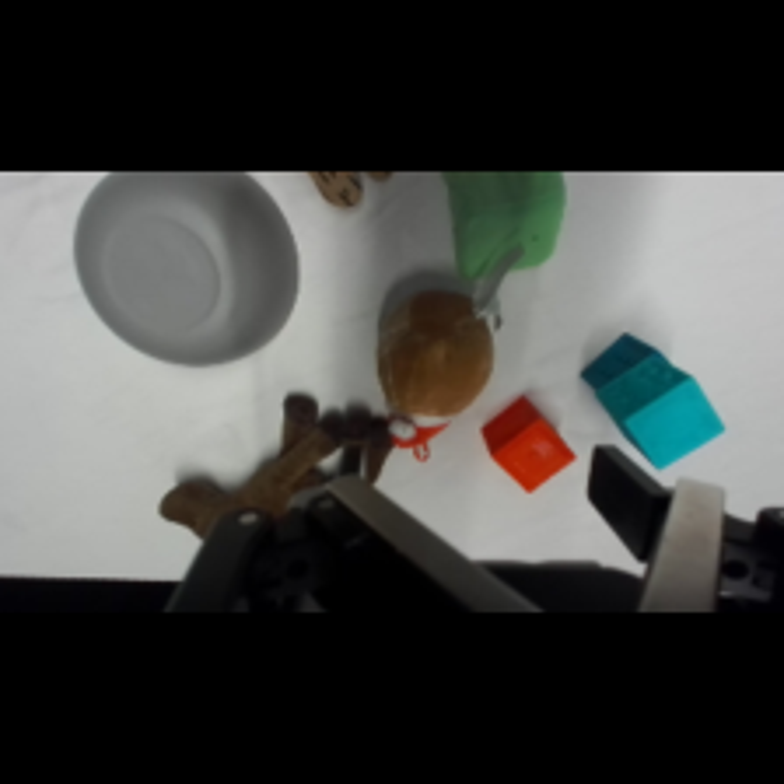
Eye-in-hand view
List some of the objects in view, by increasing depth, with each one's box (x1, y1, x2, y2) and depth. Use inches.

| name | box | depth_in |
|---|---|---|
| gray bowl | [74, 172, 298, 368] | 11.9 |
| brown plush toy | [378, 290, 494, 458] | 12.2 |
| green plush toy | [444, 172, 567, 280] | 12.3 |
| teal block | [581, 336, 724, 469] | 12.7 |
| red cube | [483, 399, 574, 494] | 14.8 |
| brown plush toy | [161, 396, 392, 539] | 16.4 |

